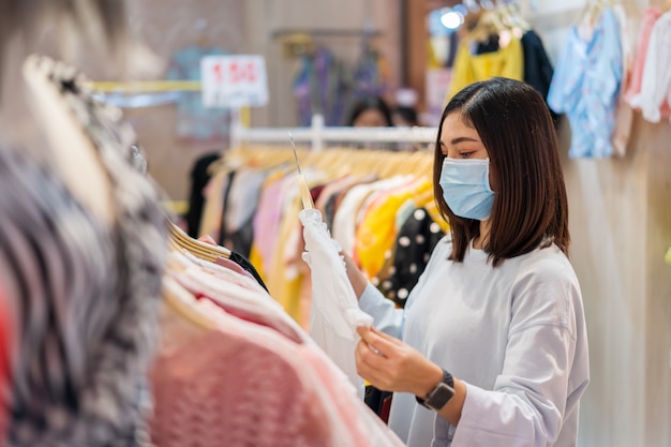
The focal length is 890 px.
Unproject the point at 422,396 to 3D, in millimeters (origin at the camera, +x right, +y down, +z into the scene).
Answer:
(136, 269, 1387)

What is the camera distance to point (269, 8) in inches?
283

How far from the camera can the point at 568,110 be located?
10.2 feet

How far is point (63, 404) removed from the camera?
813mm

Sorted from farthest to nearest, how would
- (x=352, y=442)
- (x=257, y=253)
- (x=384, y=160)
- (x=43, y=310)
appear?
1. (x=257, y=253)
2. (x=384, y=160)
3. (x=352, y=442)
4. (x=43, y=310)

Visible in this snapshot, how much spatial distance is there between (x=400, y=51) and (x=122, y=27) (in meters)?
6.73

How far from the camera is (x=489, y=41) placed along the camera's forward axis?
3.75m

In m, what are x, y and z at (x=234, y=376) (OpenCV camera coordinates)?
(-0.12, 0.17, 1.01)

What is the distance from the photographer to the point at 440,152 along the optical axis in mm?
1891

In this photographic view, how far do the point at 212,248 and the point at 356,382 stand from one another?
0.35 metres

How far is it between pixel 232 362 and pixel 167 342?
76 mm

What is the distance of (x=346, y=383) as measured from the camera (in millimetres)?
1100

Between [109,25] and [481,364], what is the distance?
3.38ft

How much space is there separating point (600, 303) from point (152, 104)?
16.5 ft

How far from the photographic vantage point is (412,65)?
745cm

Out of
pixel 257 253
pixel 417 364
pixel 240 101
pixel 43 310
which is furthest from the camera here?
pixel 240 101

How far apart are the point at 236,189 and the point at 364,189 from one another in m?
1.46

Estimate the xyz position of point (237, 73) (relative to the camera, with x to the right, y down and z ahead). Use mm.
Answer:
(-557, -852, 5043)

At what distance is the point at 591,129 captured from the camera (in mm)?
2961

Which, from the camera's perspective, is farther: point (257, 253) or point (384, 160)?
point (257, 253)

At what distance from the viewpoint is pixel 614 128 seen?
292 cm

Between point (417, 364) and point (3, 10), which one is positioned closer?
point (3, 10)

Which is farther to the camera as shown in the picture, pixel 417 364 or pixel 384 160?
pixel 384 160
